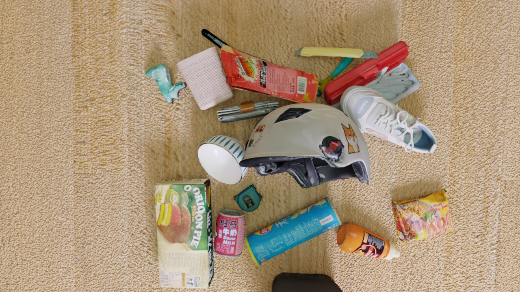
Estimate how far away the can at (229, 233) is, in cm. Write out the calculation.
Edge pixels: (231, 209), (227, 257)
Physical size parallel to the image plane ≈ 10.9 cm
Size in the image = sqrt((231 - 227)^2 + (257 - 209)^2) = 48 px
Focal length ≈ 370 px
Depth = focal length * physical size / size in the image = 370 * 10.9 / 48 = 84.0 cm
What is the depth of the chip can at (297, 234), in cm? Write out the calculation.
Edge pixels: (249, 252), (335, 209)
Physical size parallel to the image plane ≈ 21.7 cm
Size in the image = sqrt((335 - 249)^2 + (252 - 209)^2) = 96 px
Depth = focal length * physical size / size in the image = 370 * 21.7 / 96 = 83.6 cm
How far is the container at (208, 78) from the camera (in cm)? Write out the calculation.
Edge pixels: (195, 54), (217, 104)
Physical size parallel to the image plane ≈ 12.1 cm
Size in the image = sqrt((217 - 195)^2 + (104 - 54)^2) = 55 px
Depth = focal length * physical size / size in the image = 370 * 12.1 / 55 = 81.4 cm
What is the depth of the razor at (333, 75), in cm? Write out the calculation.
Edge pixels: (350, 57), (316, 95)
Physical size parallel to the image plane ≈ 11.5 cm
Size in the image = sqrt((350 - 316)^2 + (95 - 57)^2) = 51 px
Depth = focal length * physical size / size in the image = 370 * 11.5 / 51 = 83.4 cm
